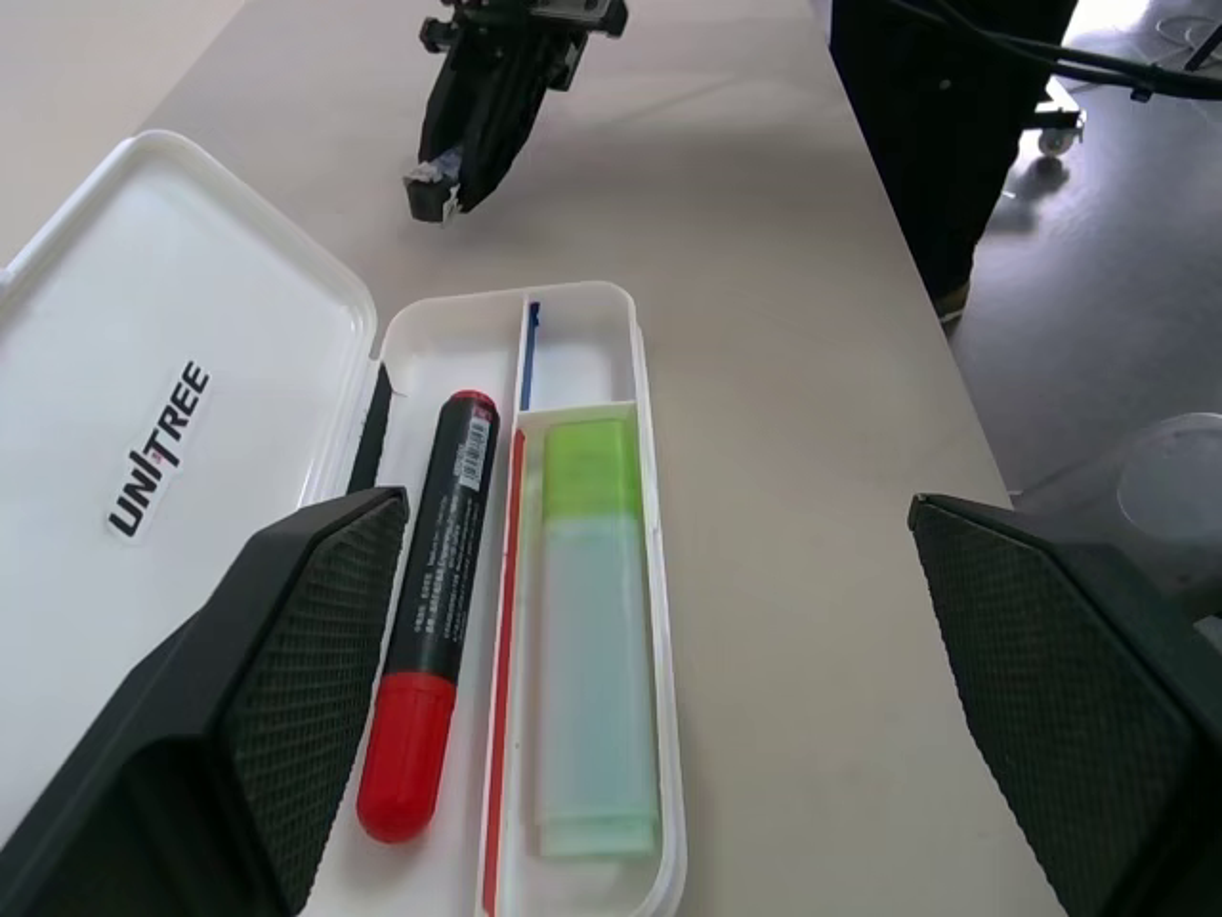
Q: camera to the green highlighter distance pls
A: 15.4 cm.
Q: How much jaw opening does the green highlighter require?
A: 2.6 cm.
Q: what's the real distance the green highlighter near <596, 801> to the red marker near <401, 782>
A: 4.1 cm.
